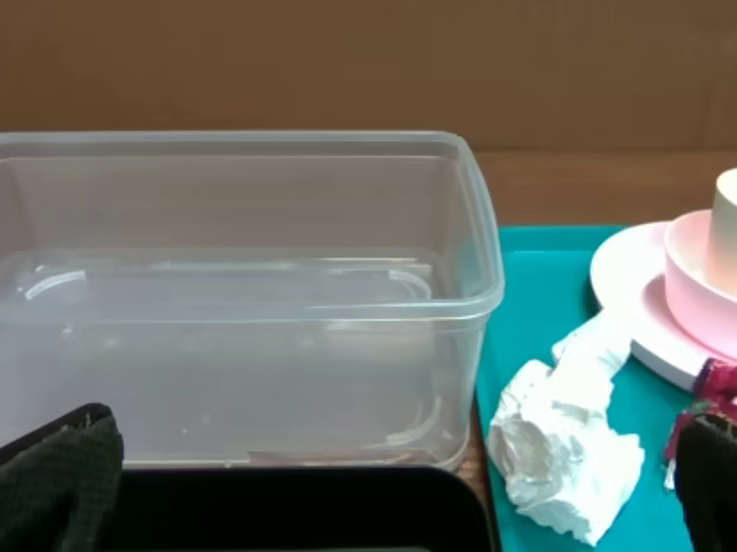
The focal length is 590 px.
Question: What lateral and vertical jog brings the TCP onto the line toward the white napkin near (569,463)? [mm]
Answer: In the plane perpendicular to the gripper's axis, the tool must move to align with the white napkin near (569,463) by 64 millimetres to the right and 105 millimetres down.

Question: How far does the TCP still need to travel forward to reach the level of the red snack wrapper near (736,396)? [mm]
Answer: The approach depth from the fingertips to the red snack wrapper near (736,396) is about 125 millimetres.

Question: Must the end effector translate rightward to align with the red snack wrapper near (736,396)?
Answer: Yes.

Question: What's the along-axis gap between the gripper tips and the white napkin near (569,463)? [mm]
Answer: To be level with the white napkin near (569,463), the gripper must still advance 89 millimetres.

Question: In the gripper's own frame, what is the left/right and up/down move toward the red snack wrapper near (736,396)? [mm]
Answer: The sideways and vertical offset from the gripper's axis to the red snack wrapper near (736,396) is 147 millimetres to the right and 104 millimetres down.

